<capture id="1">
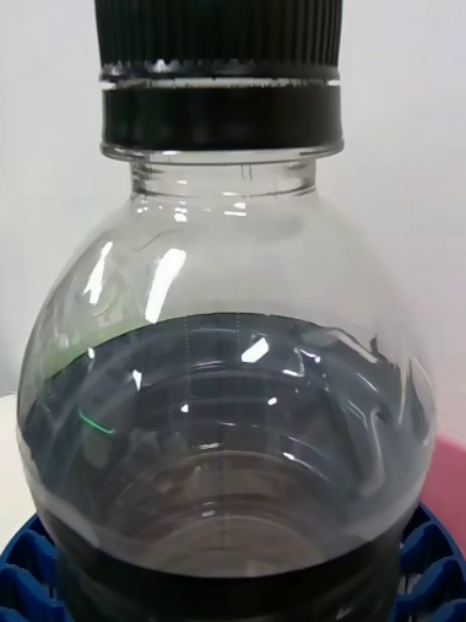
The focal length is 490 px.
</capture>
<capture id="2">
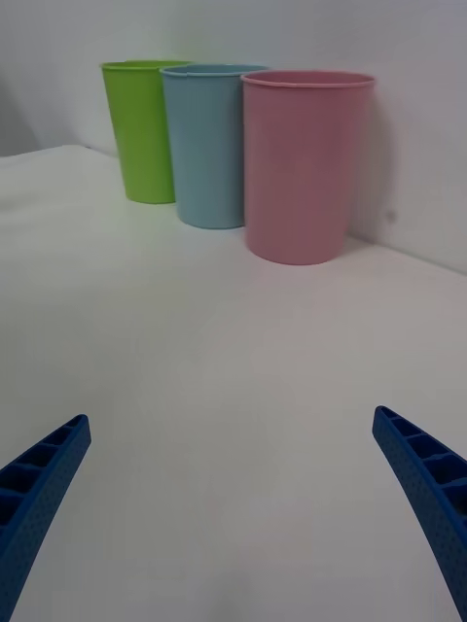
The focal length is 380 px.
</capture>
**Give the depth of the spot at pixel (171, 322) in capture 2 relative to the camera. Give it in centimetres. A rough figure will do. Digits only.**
43

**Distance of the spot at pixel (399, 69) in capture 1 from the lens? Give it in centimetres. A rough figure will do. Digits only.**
32

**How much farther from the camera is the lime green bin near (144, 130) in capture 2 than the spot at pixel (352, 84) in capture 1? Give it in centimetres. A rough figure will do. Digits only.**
29

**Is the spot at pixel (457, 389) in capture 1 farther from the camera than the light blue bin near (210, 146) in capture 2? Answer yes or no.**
No

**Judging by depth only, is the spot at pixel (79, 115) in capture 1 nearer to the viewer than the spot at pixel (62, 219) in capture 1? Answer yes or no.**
Yes

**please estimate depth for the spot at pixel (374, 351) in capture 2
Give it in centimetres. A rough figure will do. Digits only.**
39

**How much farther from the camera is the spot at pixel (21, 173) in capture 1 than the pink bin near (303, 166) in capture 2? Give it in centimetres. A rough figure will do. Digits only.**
28

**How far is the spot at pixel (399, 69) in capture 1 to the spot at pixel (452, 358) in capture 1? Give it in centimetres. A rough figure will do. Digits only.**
20

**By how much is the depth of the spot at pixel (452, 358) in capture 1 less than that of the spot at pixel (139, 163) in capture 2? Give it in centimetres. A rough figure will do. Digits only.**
34

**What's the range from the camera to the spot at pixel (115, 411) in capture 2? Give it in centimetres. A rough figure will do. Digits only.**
33

